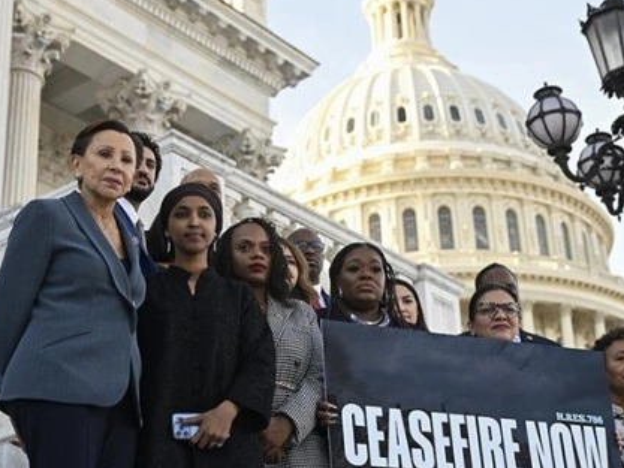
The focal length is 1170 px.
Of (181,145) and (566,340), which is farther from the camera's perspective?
(566,340)

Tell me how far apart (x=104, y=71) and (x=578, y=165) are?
11.5 m

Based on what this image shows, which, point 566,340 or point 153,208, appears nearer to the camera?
point 153,208

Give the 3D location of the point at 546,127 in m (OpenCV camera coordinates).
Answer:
(2.31, -1.05, 11.43)

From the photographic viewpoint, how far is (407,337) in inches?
167

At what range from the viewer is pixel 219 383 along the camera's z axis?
3933 mm

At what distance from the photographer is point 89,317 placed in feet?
12.4

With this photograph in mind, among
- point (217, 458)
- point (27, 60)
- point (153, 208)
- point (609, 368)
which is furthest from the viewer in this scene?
point (27, 60)

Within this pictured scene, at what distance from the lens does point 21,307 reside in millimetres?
3764

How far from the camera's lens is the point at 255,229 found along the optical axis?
469 cm

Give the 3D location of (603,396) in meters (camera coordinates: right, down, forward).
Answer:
(1.12, 0.62, 4.44)

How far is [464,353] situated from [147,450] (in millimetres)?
1251

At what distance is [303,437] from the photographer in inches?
163

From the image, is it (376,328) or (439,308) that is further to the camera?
(439,308)

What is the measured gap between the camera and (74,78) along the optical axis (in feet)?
71.6

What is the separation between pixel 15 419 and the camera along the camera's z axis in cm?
369

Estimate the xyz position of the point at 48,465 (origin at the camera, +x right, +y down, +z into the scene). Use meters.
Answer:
(-0.79, 0.70, 3.59)

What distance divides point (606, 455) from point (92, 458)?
192cm

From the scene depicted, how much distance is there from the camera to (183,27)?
881 inches

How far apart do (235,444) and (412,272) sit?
25.3ft

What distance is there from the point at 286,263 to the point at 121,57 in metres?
16.9

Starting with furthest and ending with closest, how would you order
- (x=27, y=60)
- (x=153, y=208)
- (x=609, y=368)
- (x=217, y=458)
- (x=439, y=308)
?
1. (x=27, y=60)
2. (x=439, y=308)
3. (x=153, y=208)
4. (x=609, y=368)
5. (x=217, y=458)

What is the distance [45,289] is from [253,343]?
0.72 metres
